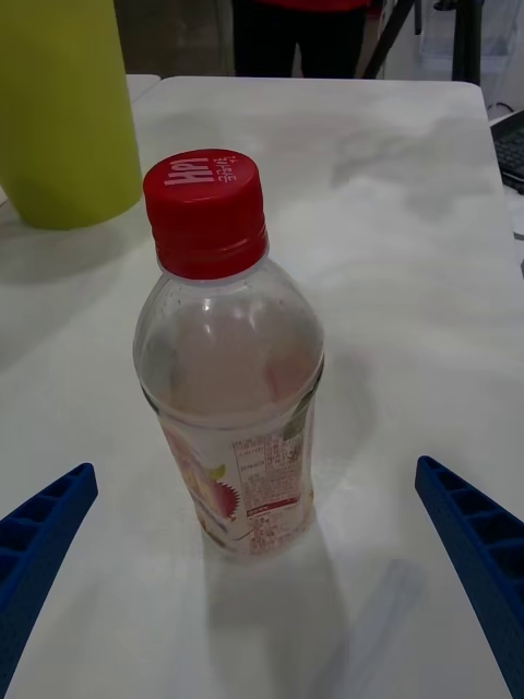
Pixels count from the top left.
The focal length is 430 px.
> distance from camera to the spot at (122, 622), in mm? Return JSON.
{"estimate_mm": 225}
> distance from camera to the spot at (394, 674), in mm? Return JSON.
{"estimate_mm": 204}
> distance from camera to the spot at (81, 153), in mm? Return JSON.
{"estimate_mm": 436}
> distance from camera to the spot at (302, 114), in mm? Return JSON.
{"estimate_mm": 689}
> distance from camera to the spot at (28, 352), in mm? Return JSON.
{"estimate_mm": 364}
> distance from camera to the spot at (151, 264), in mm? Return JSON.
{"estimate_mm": 438}
